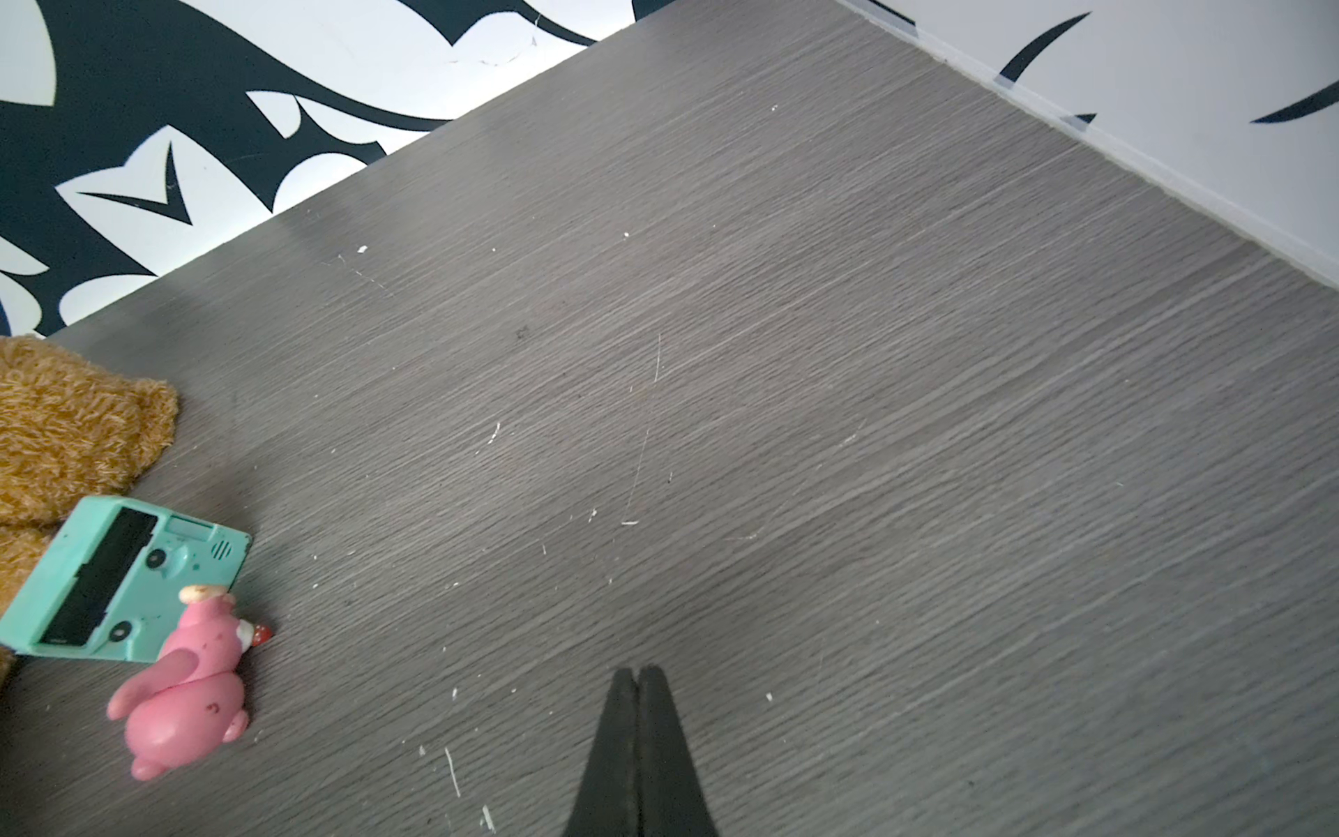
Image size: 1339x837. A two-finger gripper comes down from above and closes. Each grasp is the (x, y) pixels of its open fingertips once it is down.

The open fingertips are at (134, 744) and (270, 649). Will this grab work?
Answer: Yes

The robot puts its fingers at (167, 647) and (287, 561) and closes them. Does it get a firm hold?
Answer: No

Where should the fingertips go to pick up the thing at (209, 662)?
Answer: [[154, 792], [260, 580]]

